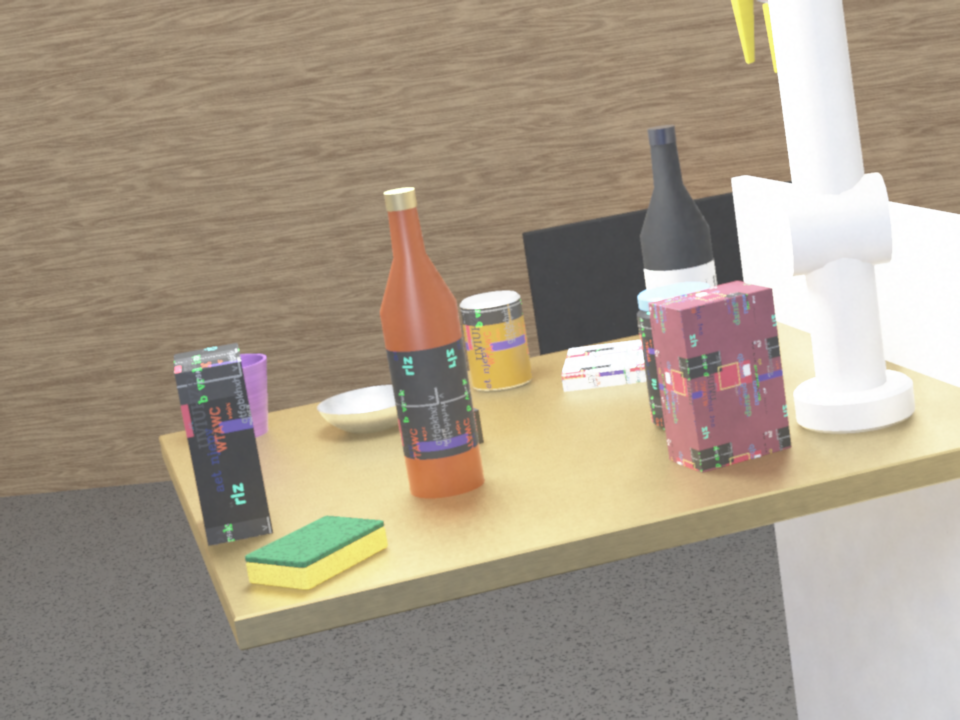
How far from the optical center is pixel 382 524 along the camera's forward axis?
162.9 centimetres

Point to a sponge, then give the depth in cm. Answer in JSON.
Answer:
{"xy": [316, 552], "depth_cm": 156.9}

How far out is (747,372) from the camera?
1716mm

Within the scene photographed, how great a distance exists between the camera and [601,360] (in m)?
2.15

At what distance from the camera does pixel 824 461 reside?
66.49 inches

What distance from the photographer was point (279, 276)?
5.43m

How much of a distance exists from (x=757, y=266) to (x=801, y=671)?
0.57m

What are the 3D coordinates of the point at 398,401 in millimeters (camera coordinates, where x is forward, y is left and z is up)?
(1763, 80, -41)

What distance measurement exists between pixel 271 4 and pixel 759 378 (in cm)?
376.7

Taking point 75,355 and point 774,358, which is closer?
point 774,358

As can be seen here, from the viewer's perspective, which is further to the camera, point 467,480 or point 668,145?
point 668,145

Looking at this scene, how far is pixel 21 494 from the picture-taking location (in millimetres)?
5770

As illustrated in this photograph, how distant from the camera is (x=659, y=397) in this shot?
6.118 ft

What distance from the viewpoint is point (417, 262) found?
1735mm

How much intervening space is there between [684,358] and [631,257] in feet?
9.31

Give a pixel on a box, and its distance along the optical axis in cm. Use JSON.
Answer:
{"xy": [720, 375], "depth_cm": 170.4}

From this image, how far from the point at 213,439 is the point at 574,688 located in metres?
2.02

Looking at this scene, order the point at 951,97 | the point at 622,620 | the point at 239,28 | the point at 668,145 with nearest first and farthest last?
the point at 668,145
the point at 622,620
the point at 951,97
the point at 239,28

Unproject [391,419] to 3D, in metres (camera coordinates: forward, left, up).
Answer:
(2.039, 0.101, -0.068)
